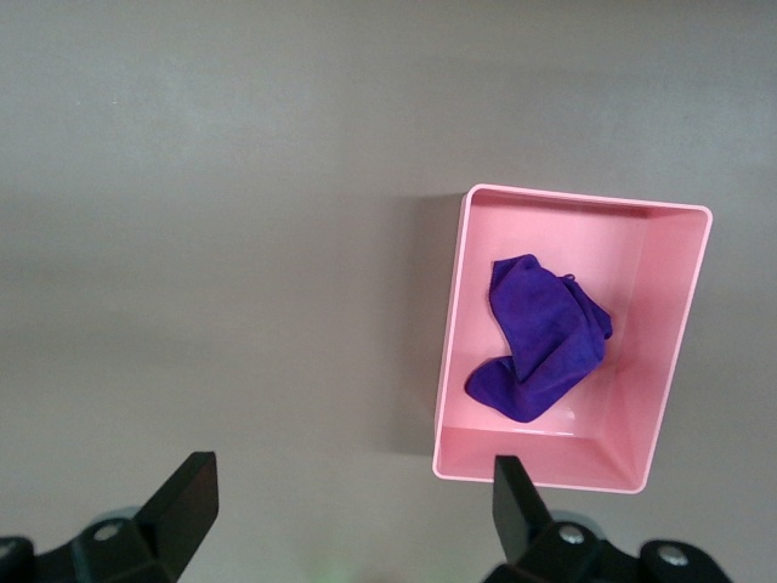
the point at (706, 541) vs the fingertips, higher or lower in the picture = Lower
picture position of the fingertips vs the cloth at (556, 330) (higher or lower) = Lower
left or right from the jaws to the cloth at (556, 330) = Right
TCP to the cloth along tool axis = 38.4 cm
